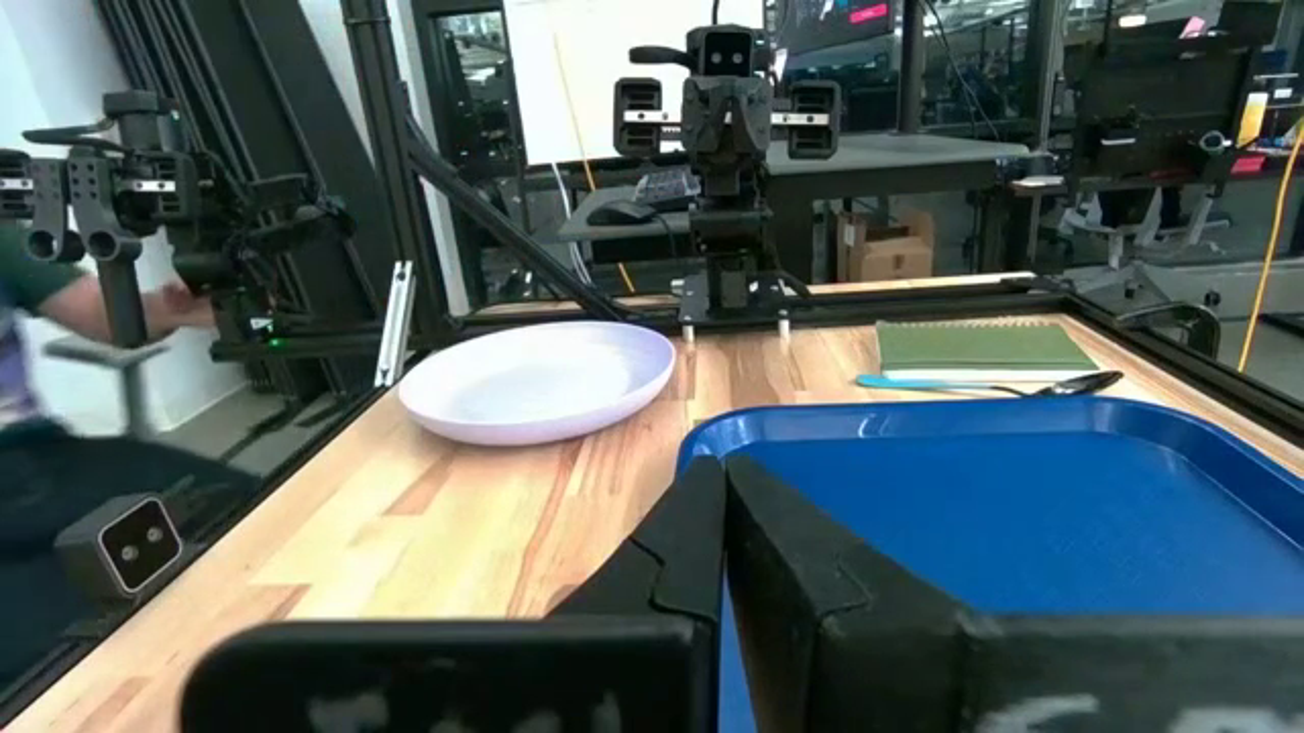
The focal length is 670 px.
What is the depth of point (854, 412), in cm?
49.7
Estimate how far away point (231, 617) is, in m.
0.36
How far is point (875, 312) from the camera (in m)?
0.75
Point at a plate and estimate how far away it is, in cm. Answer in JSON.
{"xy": [532, 385], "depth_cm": 63.9}
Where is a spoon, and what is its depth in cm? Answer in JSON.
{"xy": [1103, 377], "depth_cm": 54.8}
